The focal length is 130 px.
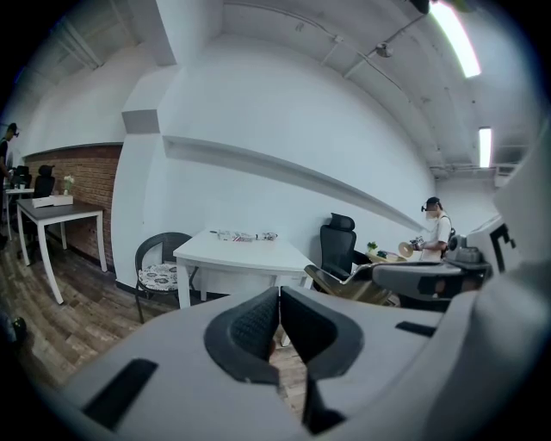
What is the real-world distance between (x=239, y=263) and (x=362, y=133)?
1949 millimetres

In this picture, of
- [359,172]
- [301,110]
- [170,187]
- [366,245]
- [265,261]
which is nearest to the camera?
[265,261]

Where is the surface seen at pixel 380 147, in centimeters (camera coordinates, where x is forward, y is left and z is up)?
(139.8, -144.7, 101.7)

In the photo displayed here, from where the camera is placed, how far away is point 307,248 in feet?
4.63

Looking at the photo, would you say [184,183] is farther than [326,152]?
No

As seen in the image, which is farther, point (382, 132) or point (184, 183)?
point (382, 132)

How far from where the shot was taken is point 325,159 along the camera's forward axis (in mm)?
1171

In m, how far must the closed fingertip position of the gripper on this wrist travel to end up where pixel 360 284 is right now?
0.12

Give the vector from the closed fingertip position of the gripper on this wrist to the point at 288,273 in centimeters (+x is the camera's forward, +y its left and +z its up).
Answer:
(59.0, -6.0, -24.8)

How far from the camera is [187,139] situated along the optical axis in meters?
0.84

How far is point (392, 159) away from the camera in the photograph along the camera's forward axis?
1501mm

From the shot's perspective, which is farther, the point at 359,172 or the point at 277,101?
the point at 359,172

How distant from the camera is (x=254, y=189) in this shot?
3.876 ft

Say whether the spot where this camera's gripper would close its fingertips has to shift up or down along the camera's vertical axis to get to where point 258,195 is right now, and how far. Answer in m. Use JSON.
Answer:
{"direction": "up", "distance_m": 0.281}

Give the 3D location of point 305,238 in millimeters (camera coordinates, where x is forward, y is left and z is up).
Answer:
(1387, -309, -197)

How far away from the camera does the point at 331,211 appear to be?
1.44 m

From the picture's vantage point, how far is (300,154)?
1.10m

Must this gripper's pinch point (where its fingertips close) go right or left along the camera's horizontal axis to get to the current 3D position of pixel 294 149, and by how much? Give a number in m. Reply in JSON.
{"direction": "right", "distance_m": 0.154}

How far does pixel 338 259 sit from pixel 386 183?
1.31 metres

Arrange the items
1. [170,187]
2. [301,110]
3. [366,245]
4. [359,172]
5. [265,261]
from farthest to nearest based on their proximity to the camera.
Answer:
[366,245]
[359,172]
[301,110]
[170,187]
[265,261]

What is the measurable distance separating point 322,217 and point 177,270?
4.522 feet

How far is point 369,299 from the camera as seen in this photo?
14.0 centimetres

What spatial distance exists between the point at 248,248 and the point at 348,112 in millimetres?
1879

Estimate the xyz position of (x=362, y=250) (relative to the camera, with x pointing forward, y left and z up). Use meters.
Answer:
(1.694, -1.272, -0.446)

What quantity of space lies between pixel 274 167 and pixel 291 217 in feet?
1.72

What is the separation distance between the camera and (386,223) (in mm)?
1818

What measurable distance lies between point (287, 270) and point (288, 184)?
86.2 centimetres
